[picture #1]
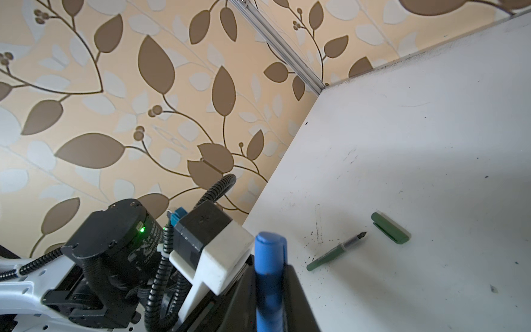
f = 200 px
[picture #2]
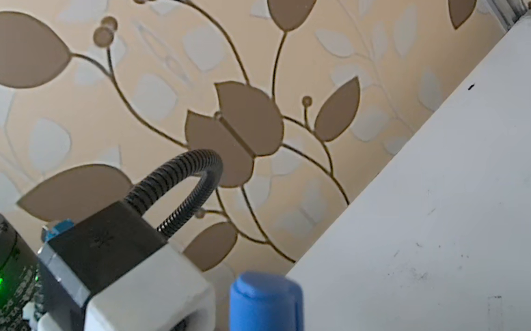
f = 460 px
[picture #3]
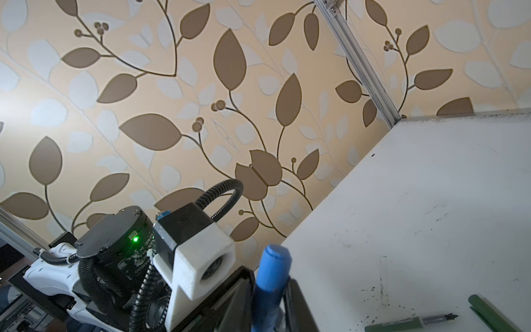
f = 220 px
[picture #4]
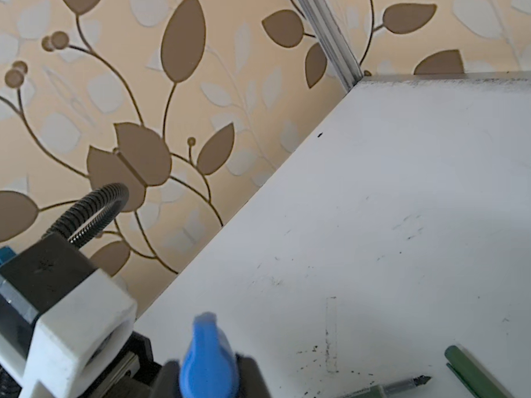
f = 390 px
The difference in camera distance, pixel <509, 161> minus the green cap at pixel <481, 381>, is 13.8 cm.
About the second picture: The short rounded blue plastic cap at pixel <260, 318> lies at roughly 8.7 cm from the camera.
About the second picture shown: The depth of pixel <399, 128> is 77.6 cm.
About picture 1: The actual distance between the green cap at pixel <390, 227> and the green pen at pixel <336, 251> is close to 9.3 cm.
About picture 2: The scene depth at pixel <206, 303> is 13.9 cm.
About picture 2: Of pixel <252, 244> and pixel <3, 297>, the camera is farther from pixel <252, 244>.
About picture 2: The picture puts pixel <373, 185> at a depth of 68.2 cm.
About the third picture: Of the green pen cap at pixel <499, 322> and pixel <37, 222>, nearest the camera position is the green pen cap at pixel <499, 322>.
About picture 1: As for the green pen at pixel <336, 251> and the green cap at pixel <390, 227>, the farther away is the green pen.
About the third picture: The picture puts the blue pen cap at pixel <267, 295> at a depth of 8.6 cm.
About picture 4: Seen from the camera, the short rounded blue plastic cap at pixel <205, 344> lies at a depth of 8.7 cm.
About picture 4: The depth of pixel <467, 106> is 58.9 cm.
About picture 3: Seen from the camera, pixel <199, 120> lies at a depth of 64.4 cm.
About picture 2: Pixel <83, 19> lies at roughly 61.3 cm from the camera.
